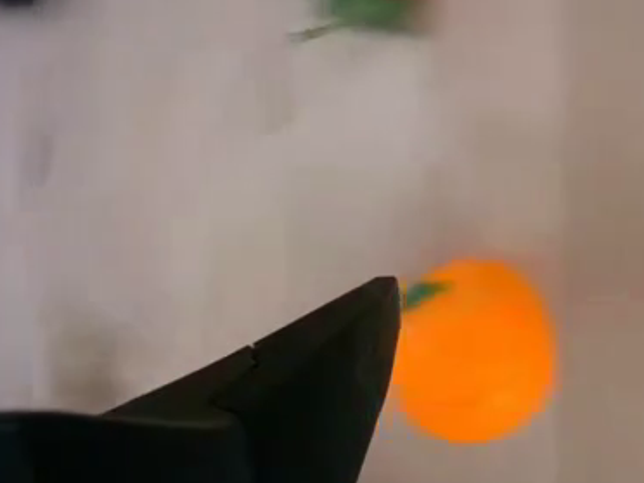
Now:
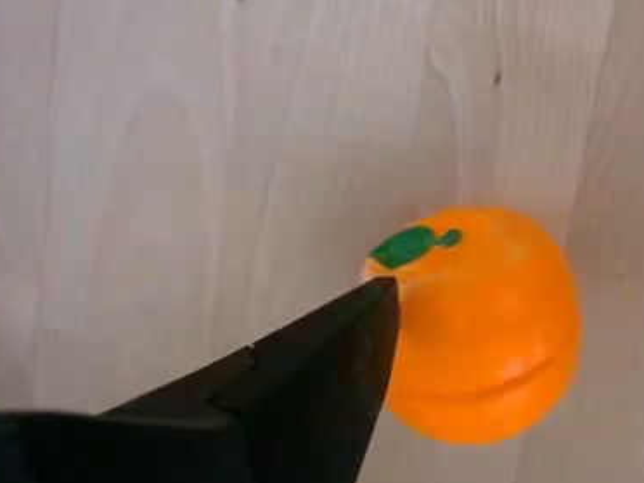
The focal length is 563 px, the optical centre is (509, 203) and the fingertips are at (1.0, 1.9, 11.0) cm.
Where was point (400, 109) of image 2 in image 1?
[412, 188]
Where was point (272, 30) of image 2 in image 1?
[308, 141]
